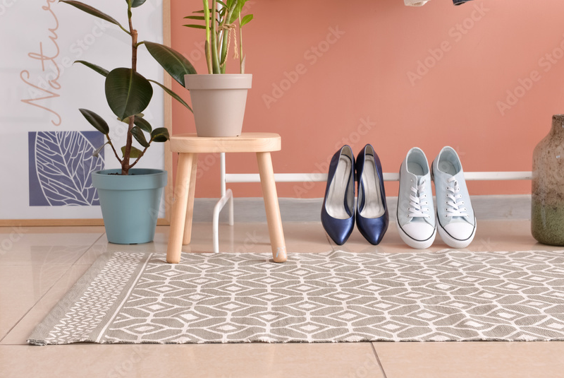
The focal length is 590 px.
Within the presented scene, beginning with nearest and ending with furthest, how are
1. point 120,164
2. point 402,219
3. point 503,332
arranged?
point 503,332
point 402,219
point 120,164

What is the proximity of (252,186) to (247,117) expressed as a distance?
0.87ft

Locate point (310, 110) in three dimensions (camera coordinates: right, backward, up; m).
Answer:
(0.11, -2.26, 0.30)

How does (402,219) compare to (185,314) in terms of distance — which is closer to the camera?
(185,314)

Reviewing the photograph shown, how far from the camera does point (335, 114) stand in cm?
227

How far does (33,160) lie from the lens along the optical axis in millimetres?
2207

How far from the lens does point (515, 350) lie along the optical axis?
109cm

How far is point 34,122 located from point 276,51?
950 millimetres

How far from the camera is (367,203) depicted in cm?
202

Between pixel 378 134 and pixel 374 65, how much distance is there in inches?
10.3

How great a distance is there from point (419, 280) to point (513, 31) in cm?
122

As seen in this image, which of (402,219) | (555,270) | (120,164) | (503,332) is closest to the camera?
(503,332)

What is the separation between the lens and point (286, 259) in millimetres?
1669

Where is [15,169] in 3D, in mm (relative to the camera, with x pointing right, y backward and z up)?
(-1005, -2203, 72)

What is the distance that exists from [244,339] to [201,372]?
0.15 metres

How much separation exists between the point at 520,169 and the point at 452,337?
1368 mm

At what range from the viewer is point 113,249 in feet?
6.04

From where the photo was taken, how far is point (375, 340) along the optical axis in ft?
3.66

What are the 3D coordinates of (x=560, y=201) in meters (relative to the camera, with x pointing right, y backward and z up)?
(0.86, -1.88, -0.04)

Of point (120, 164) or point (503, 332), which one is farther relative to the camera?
point (120, 164)

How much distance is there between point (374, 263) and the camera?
1.66 meters

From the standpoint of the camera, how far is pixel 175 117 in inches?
88.7

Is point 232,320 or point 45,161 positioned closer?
point 232,320
